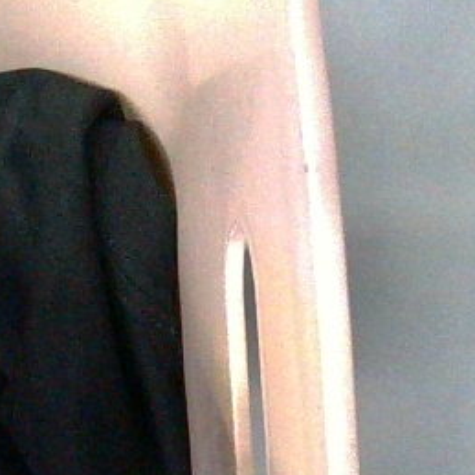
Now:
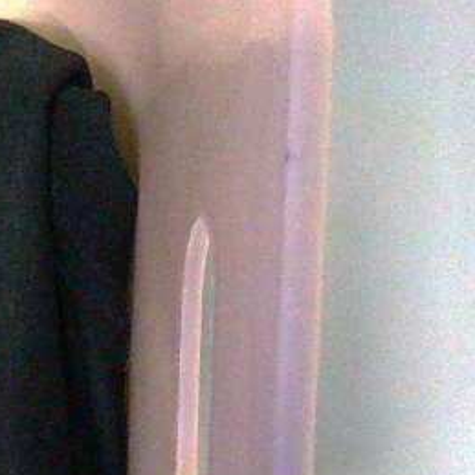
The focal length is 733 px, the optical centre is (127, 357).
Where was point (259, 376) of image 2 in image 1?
moved
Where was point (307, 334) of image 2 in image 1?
moved
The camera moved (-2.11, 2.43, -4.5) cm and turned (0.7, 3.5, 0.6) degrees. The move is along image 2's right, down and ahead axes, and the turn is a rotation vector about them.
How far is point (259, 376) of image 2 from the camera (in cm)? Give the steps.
Match in image 1: it moved, so can't triangulate
Depth by eye ≈ 7.1 cm
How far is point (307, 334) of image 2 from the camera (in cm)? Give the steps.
Match in image 1: it moved, so can't triangulate
Depth by eye ≈ 6.5 cm
